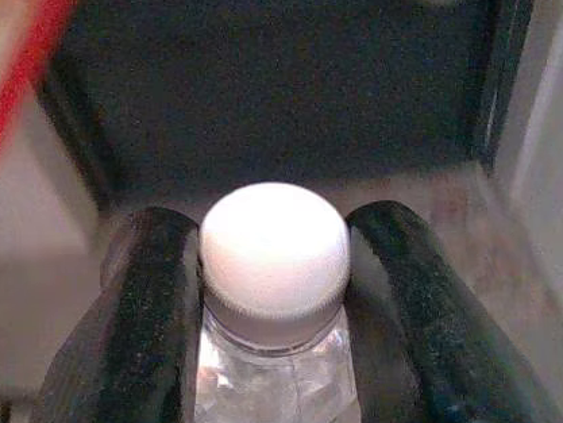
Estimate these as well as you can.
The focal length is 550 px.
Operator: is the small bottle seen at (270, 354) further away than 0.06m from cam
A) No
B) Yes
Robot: B
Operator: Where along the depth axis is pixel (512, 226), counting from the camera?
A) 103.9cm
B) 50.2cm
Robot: A
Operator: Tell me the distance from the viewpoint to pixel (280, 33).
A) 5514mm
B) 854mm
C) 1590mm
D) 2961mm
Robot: B
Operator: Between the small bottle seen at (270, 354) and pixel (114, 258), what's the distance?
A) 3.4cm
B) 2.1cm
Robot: A
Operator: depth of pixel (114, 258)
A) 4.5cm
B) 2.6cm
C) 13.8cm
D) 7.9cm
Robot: D
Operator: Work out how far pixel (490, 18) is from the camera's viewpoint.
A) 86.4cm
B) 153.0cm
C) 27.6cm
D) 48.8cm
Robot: A
